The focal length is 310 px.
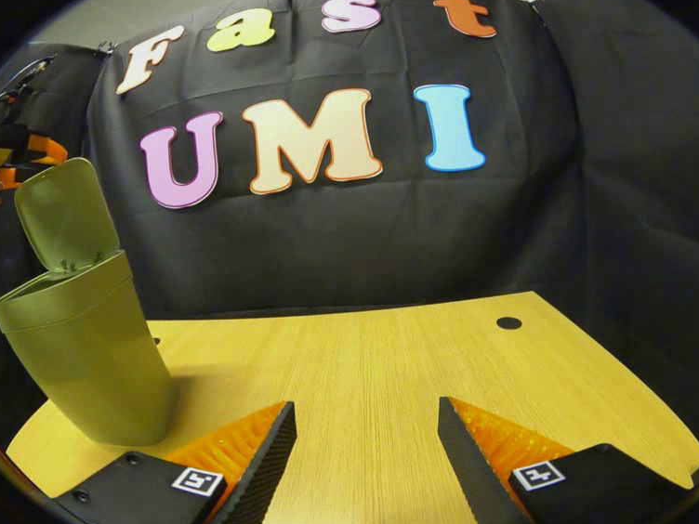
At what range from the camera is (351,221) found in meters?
0.778

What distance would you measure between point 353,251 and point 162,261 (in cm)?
58.7

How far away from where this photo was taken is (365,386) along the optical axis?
0.419m

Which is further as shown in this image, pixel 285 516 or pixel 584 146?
pixel 584 146

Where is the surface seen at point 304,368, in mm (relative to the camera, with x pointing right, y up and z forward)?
(-77, -202, 484)

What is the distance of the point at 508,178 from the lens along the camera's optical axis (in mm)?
728

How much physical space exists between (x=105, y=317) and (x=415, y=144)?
77.5 centimetres

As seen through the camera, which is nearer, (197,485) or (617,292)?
(197,485)

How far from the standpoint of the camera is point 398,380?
42.4 centimetres

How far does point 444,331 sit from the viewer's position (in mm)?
559

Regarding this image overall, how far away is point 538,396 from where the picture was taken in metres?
0.331

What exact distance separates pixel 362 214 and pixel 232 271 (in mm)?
401

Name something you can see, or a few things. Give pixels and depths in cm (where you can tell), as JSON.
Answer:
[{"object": "wooden table", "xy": [375, 368], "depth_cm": 46.4}, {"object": "olive-green bin", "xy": [82, 359]}]

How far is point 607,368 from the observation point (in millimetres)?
340

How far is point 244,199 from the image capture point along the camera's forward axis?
0.776m

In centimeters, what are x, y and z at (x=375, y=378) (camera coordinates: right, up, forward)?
(3.9, -20.2, 43.8)

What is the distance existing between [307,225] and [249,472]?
73.7 centimetres
